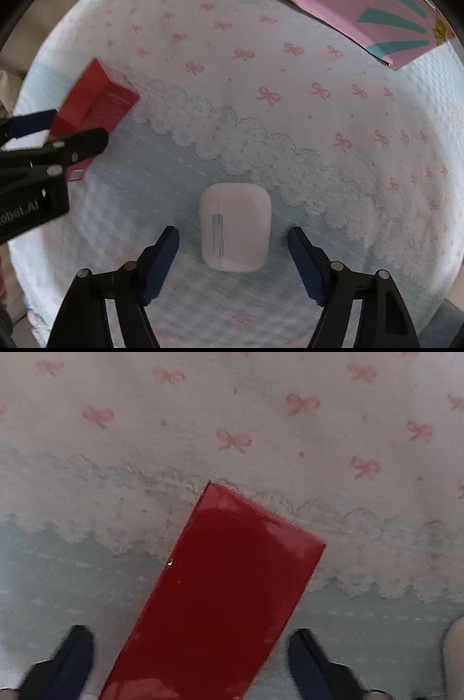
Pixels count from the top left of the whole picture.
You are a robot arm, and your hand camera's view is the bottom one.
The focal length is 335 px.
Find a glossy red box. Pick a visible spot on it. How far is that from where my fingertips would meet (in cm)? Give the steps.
Where the fingertips would meet: at (190, 642), depth ≈ 13.1 cm
Glossy red box: at (209, 638), depth ≈ 10.3 cm
Ahead = object depth - fingertip depth = 10.3 - 13.1 = -2.8 cm
Right of the fingertips ≈ 0.6 cm
Down from the fingertips ≈ -0.8 cm
Total distance = √(ahead² + right² + down²) = √((-2.8)² + 0.6² + (-0.8)²) = 3.0 cm
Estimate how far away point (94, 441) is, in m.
0.123
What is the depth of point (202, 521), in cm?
10.4
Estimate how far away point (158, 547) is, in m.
0.121
